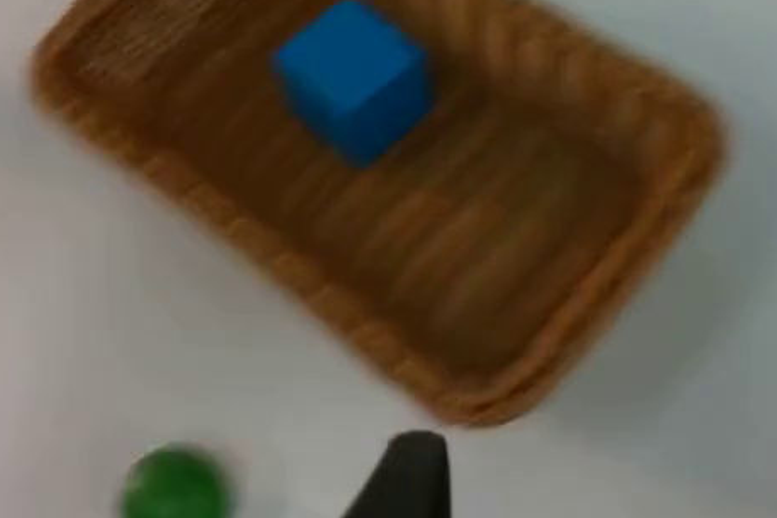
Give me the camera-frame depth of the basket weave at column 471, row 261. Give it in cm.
47.4 cm from the camera.
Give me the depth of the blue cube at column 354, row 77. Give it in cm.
45.9 cm from the camera.
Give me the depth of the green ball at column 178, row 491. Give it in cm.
40.8 cm from the camera.
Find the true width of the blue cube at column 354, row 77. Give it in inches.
Maybe 2.6 in.
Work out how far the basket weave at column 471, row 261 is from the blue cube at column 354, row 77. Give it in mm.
About 99 mm apart.
